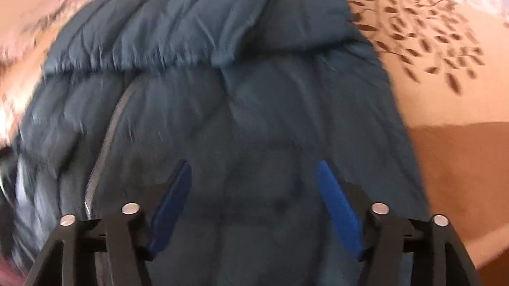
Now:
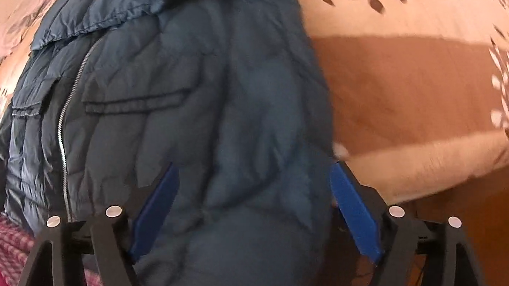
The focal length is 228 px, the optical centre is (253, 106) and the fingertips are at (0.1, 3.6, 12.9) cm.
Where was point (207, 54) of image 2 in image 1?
[303, 151]
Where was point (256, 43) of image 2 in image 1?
[361, 144]
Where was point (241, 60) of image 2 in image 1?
[346, 167]
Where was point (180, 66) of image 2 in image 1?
[270, 167]
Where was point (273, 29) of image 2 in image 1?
[375, 121]
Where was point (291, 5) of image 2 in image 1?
[384, 83]
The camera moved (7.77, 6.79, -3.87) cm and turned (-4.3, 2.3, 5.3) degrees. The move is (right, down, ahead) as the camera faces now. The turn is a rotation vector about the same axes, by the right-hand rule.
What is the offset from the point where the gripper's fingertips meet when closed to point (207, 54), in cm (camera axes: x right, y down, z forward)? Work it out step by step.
Same point in image 1: (303, 151)
Lens distortion: small
Without the rotation = (303, 151) rotated by (4.3, -2.3, -5.3) degrees = (296, 129)
Parallax in x = 296 - 207 = 89 px
Pixels from centre = 296 - 253 = 43 px
Depth = (focal length * move right - pixels from centre * move ahead) / parallax = (228 * 7.77 - 43 * (-3.87)) / 89 = (1771.56 - (-166.41)) / 89 = 1937.97 / 89 = 21.8 cm
Right of the camera: about -4.5 cm
Down from the camera: about -5.1 cm
From the fingertips = (right, down, depth) - fingertips = (-4.5, -5.1, 21.8) - (0.1, 3.6, 12.9) = (-4.6, -8.7, 8.9) cm
Would the fingertips close on that exact spot? no
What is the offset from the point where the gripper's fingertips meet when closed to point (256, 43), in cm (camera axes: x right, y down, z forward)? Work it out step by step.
Same point in image 1: (361, 144)
Lens distortion: too large to triangulate
Estimated depth: about 21.0 cm
Right of the camera = (x - centre x) * depth / focal length = (256 - 253) * 21.0 / 228 = 0.3 cm
Down from the camera = (y - centre y) * depth / focal length = (43 - 106) * 21.0 / 228 = -5.8 cm
From the fingertips = (right, down, depth) - fingertips = (0.3, -5.8, 21.0) - (0.1, 3.6, 12.9) = (0.2, -9.4, 8.1) cm
Would the fingertips close on that exact spot? no
